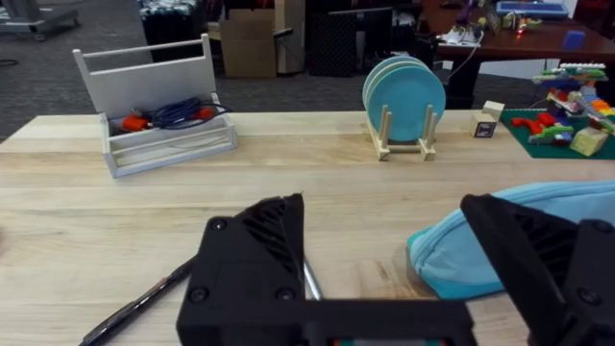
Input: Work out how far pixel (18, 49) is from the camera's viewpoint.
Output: about 395.0 cm
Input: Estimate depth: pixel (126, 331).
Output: about 31.0 cm
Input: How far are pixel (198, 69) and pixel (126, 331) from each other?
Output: about 39.4 cm
